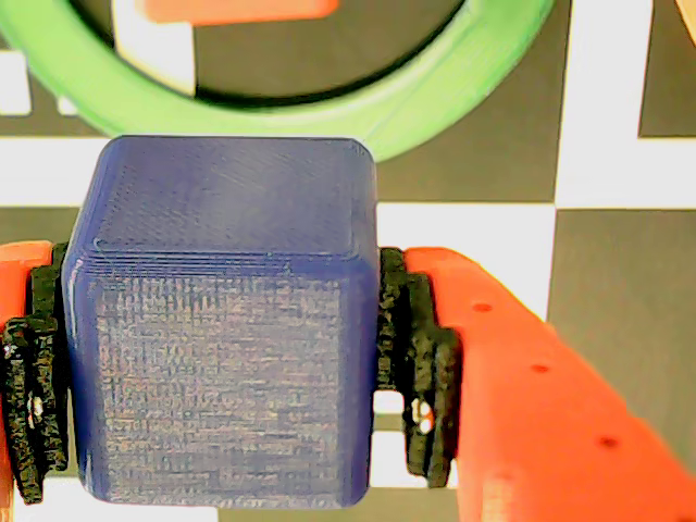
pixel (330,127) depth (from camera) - 4.8 inches
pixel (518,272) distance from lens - 5.2 inches
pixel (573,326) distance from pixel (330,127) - 2.4 inches
